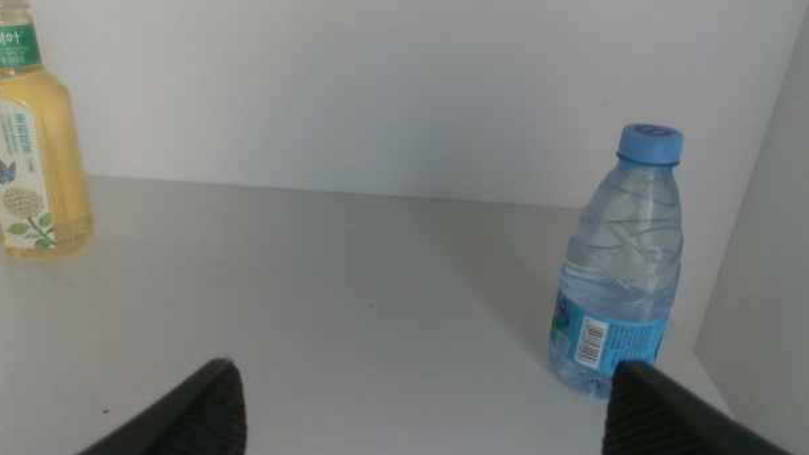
Operator: Am I to the right of the pale-yellow tea bottle at x=21, y=147, meaning I should slide left?
Robot: Yes
Operator: how far in front of the tool tip is the pale-yellow tea bottle at x=21, y=147, along the approach
Use cm.
Robot: The pale-yellow tea bottle at x=21, y=147 is 33.3cm ahead.
